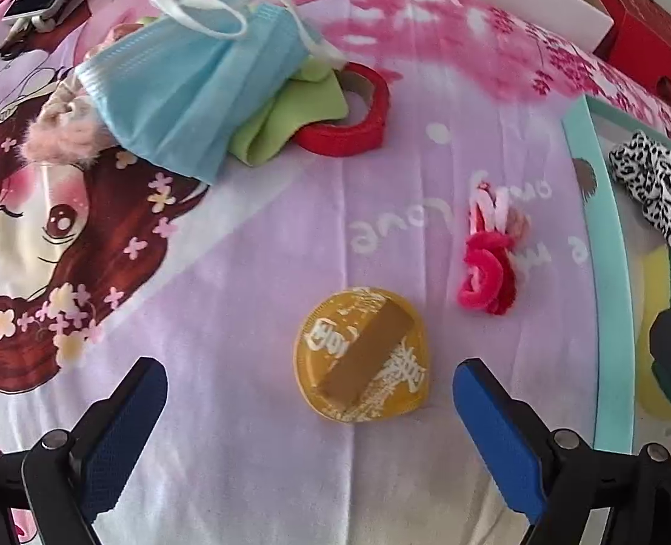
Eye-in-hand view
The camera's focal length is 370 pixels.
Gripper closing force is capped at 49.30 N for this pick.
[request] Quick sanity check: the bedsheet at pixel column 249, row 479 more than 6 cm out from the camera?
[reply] Yes
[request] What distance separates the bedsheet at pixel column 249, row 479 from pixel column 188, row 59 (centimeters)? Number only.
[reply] 16.7
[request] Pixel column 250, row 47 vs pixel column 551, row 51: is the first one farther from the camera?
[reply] No
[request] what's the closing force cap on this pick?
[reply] 49.30 N
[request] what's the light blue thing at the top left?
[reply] a disposable face mask
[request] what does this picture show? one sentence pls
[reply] A two-fingered gripper above a printed cloth with a round gold item, a face mask, a red ring and some other small items on it.
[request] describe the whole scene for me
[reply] A gripper with two dark fingers, blue on their inner pads, is over a pale purple and pink printed cloth with a cartoon girl on it. Between the fingers is a round gold item with a brown strip across it, and a pink and red hair tie-like bundle lies beyond it to the right. A light blue face mask, green fabric and a red ring are near the top, and a teal-edged box is on the right.
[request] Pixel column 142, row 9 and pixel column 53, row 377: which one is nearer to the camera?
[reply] pixel column 53, row 377
